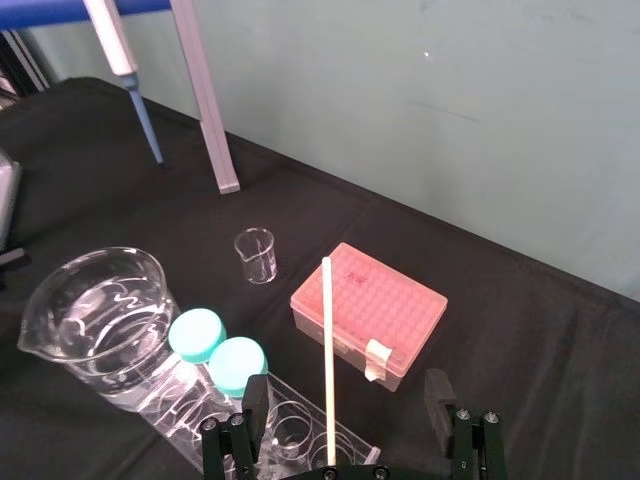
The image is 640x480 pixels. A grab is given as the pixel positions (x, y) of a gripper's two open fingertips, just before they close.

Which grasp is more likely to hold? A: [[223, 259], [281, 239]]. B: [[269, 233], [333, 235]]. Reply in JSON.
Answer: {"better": "A", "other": "misses"}

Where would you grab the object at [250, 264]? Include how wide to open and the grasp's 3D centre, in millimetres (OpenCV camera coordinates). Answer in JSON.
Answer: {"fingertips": [[229, 265], [285, 253]], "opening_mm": 60, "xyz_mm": [-70, 14, 419]}

